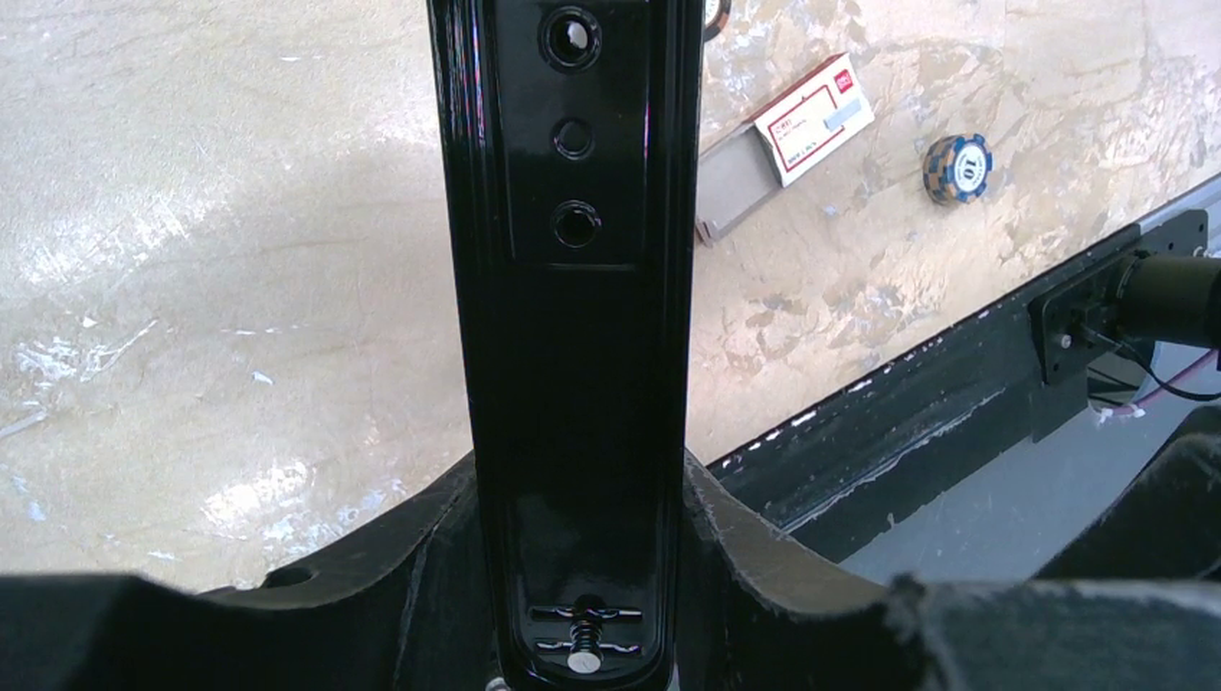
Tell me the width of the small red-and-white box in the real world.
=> 4.0 cm
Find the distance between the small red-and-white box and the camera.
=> 31.6 cm
